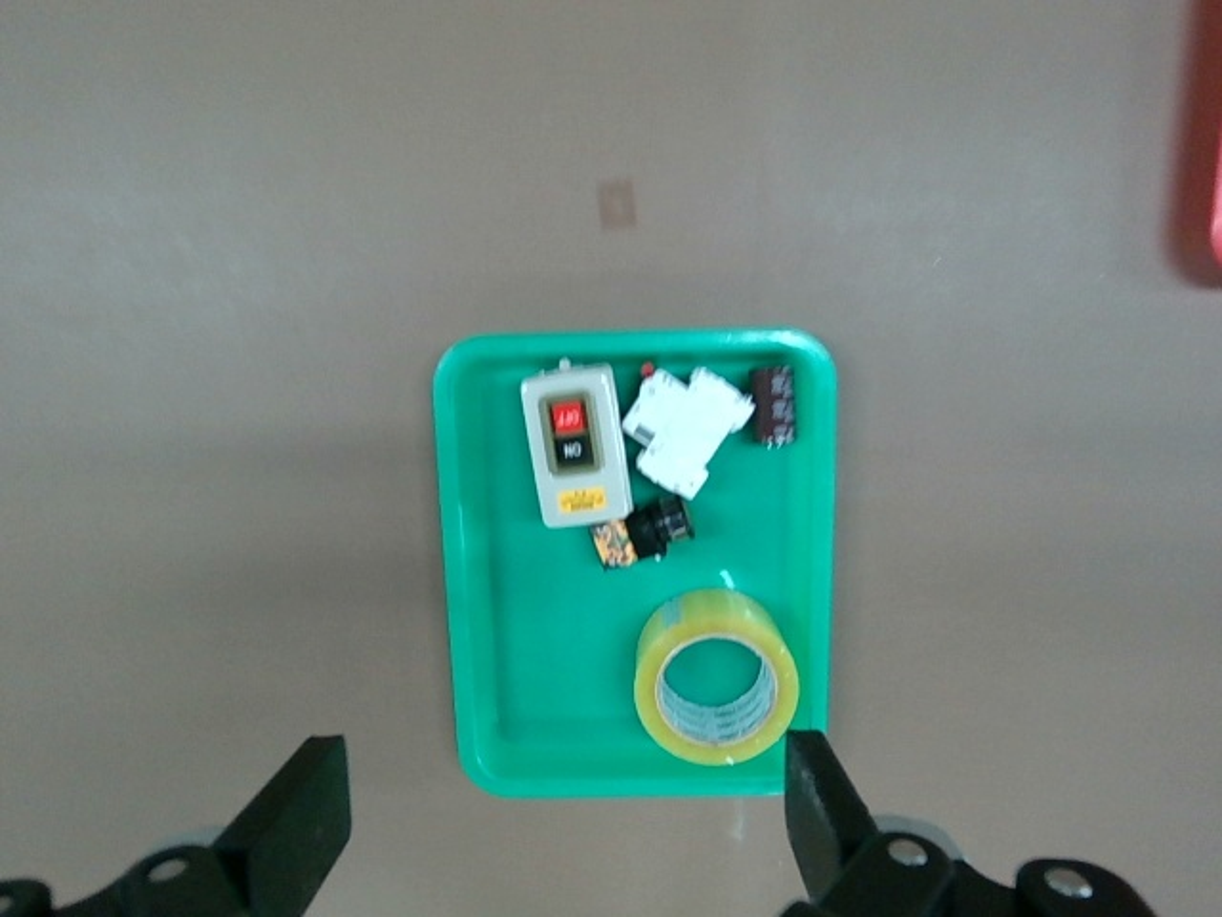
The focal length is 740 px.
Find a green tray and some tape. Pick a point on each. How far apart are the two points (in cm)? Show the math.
Green tray: pixel (545, 621), depth ≈ 54.2 cm
Tape: pixel (732, 730), depth ≈ 51.5 cm
Difference in the image plane ≈ 15.0 cm
Depth difference = 54.2 - 51.5 = 2.7 cm
Distance = √(difference in the image plane² + depth difference²) = √(15.0² + 2.7²) = 15.2 cm
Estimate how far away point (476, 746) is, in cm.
53.3
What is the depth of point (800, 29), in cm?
46.3
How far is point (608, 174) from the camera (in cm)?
48.3
